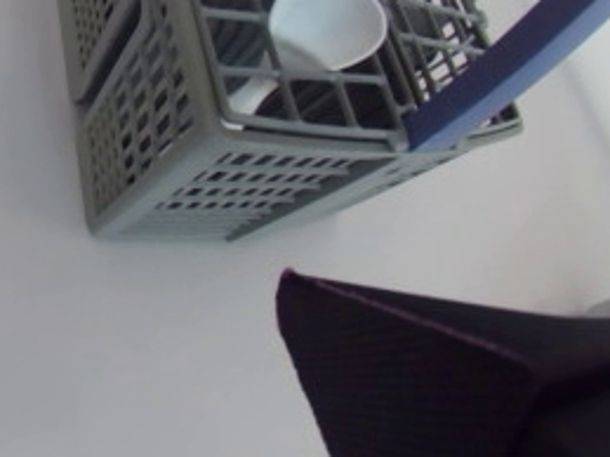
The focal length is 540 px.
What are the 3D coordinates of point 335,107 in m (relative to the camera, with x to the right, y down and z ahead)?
(0.010, -0.034, 0.154)

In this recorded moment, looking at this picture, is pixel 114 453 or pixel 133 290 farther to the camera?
pixel 133 290

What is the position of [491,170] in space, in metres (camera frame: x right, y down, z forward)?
(0.151, -0.039, 0.409)

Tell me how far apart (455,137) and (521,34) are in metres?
0.04

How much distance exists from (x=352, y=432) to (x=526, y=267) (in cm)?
36.4

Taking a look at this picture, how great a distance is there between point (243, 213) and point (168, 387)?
8.0 cm

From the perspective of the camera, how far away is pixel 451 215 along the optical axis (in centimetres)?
36.0

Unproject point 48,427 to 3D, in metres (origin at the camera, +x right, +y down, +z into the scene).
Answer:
(-0.092, 0.081, 0.181)

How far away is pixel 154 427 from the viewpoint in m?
0.21

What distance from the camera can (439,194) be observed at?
358 millimetres

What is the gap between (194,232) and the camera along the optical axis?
225 mm

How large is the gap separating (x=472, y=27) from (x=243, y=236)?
0.448 feet

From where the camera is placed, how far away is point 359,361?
0.08 metres

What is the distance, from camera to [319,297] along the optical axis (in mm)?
94

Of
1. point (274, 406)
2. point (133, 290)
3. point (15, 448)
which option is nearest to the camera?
point (15, 448)

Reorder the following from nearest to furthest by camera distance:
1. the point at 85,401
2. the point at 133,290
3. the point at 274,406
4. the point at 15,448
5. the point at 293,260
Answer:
1. the point at 15,448
2. the point at 85,401
3. the point at 133,290
4. the point at 274,406
5. the point at 293,260

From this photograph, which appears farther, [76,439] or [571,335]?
[76,439]

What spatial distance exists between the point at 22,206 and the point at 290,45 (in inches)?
5.01

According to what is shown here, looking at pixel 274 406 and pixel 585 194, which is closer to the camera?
pixel 274 406

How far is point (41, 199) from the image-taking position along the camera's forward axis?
20.0cm

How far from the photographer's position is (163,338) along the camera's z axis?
0.719 ft

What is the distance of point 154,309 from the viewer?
0.721 feet

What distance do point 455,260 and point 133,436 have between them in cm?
23.3
